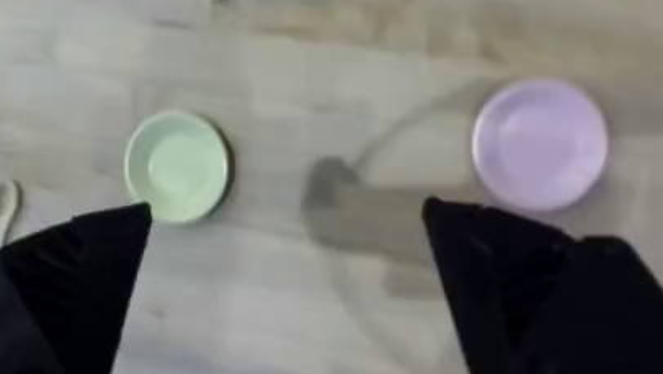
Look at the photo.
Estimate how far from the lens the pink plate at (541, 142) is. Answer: 39.1 centimetres
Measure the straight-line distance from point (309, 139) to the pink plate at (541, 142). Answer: 15.0 centimetres
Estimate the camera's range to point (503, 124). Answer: 39.3 centimetres
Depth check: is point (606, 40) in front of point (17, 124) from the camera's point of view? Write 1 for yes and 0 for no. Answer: 1
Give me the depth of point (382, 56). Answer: 40.4 centimetres
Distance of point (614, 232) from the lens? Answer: 39.8 centimetres
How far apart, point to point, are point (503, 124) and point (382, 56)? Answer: 9.0 centimetres
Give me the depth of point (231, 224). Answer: 42.9 centimetres
